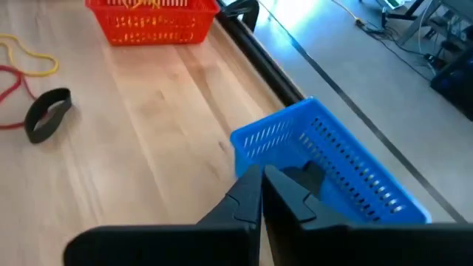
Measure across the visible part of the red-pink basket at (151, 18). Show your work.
Actual size ≈ 13.7 cm
Edges: (98, 22), (212, 22)
Size in pixels = 212 − 98 = 114 px
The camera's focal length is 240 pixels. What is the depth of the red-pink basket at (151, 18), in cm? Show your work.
Distance from the camera = focal length × actual size ÷ size in pixels = 240 × 13.7 ÷ 114 = 28.8 cm
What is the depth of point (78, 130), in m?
0.23
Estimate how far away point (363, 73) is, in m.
2.04
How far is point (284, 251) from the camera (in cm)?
6.9
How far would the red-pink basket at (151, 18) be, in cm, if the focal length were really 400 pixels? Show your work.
Distance from the camera = focal length × actual size ÷ size in pixels = 400 × 13.7 ÷ 114 = 48.1 cm
